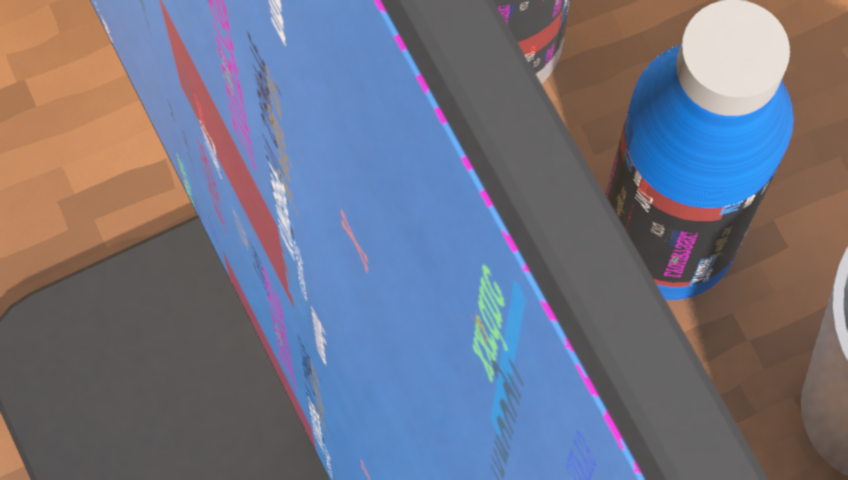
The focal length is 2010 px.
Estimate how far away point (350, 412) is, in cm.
41.0
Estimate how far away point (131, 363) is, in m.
0.677
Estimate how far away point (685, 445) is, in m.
0.175
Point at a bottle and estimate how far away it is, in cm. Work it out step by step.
Position in the image: (703, 145)
Edges: (627, 112), (770, 180)
Span in pixels = √((770 - 627)² + (180 - 112)²) = 158 px
Physical span ≈ 4.8 cm
Depth = focal length × physical span / span in pixels = 2010 × 4.8 / 158 = 61.1 cm
